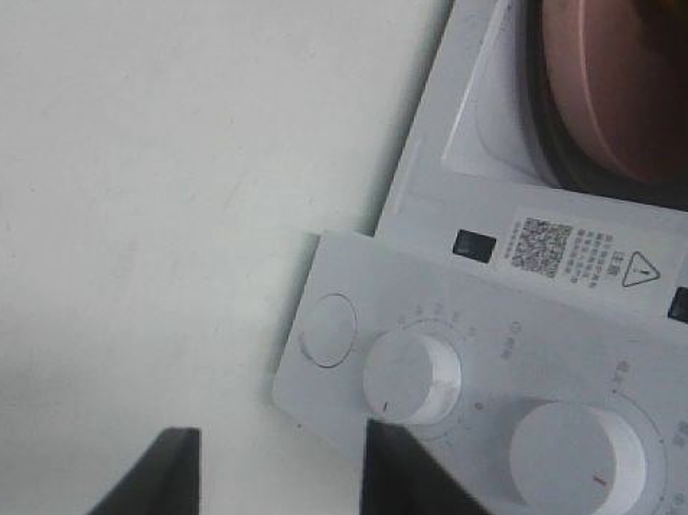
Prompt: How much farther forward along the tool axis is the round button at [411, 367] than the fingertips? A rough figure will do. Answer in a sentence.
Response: Counting only the direction the gripper points, the round button at [411, 367] is ahead of the jaw tips by 155 millimetres.

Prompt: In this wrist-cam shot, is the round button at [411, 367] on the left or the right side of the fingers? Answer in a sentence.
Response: From the hand's current position, the round button at [411, 367] is to the right.

